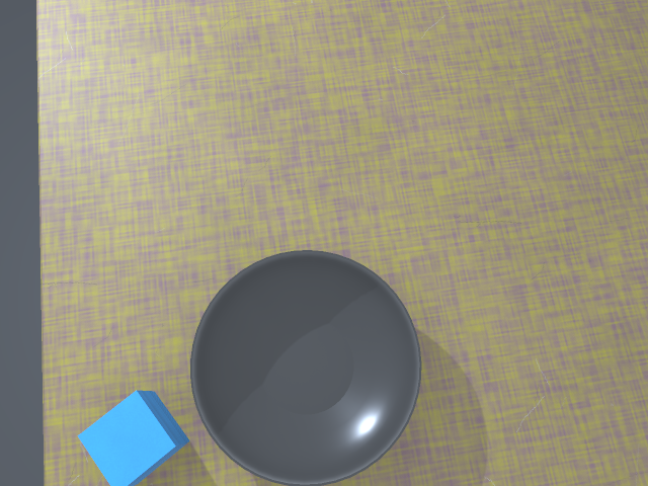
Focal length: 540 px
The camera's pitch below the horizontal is 74 degrees.
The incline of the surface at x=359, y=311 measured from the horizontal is 28 degrees.
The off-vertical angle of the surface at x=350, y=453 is 47 degrees.
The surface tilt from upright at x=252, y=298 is 55 degrees.
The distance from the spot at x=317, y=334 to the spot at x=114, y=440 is 0.126 m.
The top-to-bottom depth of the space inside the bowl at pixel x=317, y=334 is 0.031 m.
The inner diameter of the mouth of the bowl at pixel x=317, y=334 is 0.125 m.
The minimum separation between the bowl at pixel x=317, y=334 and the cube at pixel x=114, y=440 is 0.017 m.
